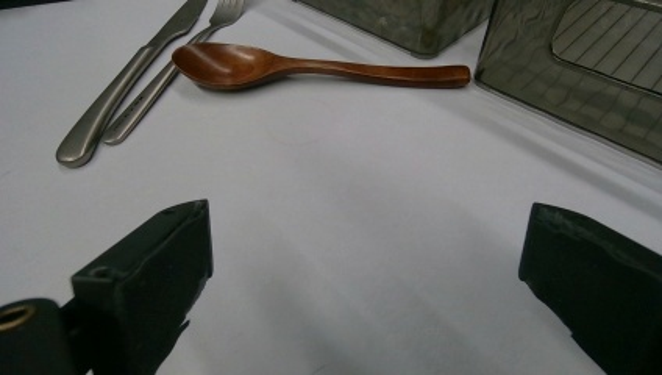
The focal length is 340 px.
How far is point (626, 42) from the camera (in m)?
0.143
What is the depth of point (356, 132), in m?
0.184
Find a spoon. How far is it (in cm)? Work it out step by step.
Position in the image: (224, 66)
Edges: (173, 62), (461, 86)
Apparent size = sqrt((461 - 173)^2 + (86 - 62)^2) = 289 px
Physical size ≈ 17.5 cm
Depth = focal length * physical size / apparent size = 340 * 17.5 / 289 = 20.6 cm
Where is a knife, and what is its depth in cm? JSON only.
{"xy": [78, 144], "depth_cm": 18.8}
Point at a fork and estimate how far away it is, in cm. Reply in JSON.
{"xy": [130, 119], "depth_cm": 20.1}
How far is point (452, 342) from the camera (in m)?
0.118
